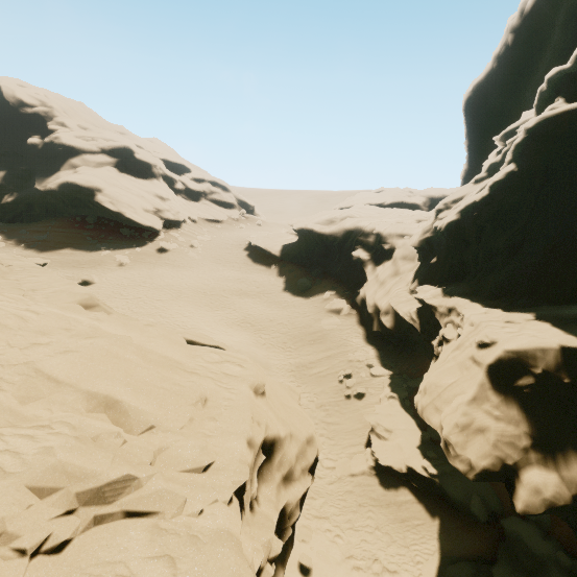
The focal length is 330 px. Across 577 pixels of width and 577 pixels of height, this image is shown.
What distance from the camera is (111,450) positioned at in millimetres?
4356

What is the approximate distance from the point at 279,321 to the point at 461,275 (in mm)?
14355

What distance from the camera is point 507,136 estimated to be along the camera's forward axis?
66.7ft

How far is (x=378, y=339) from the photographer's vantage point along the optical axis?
79.5 feet

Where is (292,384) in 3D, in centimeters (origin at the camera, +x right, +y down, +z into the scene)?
(24, 587, 2046)

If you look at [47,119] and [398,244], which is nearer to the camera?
[398,244]

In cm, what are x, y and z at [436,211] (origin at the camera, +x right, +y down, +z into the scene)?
(901, -470, 2051)

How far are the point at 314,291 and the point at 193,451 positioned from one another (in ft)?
89.9

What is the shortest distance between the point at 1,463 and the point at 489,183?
18.3 m

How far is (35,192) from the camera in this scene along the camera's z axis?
4180 cm

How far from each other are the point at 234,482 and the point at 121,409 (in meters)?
2.10

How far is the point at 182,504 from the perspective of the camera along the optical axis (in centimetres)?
420

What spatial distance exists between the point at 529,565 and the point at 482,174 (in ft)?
57.7

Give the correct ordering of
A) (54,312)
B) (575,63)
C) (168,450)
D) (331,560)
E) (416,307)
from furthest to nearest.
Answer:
(416,307) > (575,63) > (331,560) > (54,312) > (168,450)

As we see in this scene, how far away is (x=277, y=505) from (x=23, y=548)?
4.15 meters

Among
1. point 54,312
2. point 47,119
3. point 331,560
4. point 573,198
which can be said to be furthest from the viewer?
point 47,119

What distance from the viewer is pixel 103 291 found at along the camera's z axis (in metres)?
28.0

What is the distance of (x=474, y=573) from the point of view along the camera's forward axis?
10640 millimetres

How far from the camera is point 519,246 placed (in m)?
13.8

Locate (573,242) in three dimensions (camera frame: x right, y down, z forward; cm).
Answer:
(1048, -169, 1253)

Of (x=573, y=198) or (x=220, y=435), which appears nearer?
(x=220, y=435)

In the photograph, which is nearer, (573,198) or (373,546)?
(373,546)

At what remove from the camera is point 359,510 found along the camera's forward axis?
12.9 metres
